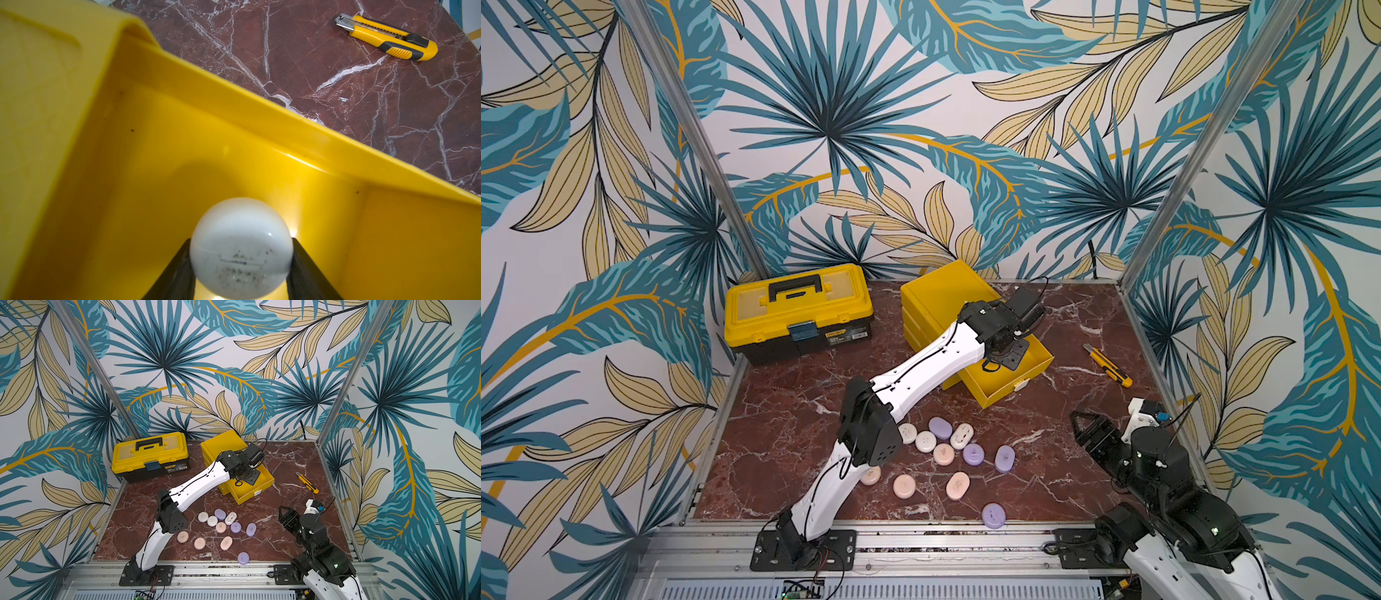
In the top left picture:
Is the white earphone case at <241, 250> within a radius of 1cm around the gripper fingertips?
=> Nope
